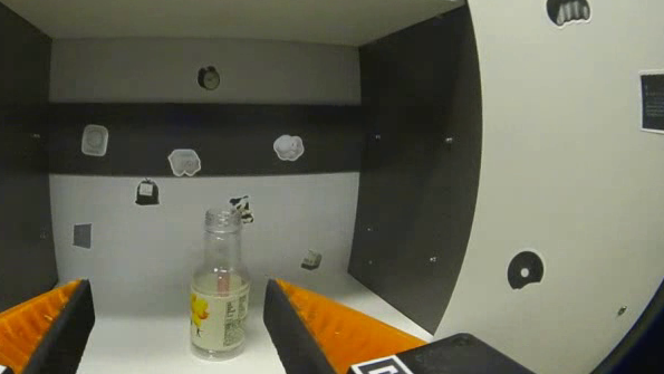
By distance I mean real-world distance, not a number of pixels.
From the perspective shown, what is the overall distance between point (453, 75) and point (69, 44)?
478 mm

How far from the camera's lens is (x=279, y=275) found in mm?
540

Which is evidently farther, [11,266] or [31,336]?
[11,266]

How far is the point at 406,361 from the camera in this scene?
9.3 centimetres

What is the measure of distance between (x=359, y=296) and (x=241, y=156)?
0.954 feet

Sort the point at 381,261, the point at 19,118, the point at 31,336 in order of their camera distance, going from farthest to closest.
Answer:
the point at 381,261
the point at 19,118
the point at 31,336

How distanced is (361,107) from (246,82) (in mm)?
184

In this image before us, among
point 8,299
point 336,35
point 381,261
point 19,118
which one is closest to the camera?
point 8,299

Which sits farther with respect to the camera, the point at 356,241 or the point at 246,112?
the point at 356,241

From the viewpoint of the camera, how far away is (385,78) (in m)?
0.477

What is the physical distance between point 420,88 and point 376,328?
1.179 ft

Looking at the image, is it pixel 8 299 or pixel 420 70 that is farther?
pixel 420 70

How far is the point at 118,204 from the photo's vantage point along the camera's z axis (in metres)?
0.408

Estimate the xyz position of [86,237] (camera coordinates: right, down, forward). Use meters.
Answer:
(-0.320, 0.091, 0.396)

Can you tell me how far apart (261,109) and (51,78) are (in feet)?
0.961

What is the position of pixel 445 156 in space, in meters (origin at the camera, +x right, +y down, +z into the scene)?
(0.130, -0.031, 0.387)

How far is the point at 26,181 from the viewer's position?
0.903 ft

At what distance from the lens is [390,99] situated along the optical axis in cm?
47.6

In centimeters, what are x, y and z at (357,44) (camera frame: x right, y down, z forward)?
(5.2, -23.5, 50.3)

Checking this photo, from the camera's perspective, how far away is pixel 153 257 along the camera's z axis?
0.444 metres

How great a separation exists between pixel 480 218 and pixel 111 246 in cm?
45.2

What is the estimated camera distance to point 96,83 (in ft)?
1.184

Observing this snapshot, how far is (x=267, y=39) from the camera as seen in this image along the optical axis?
0.450 metres
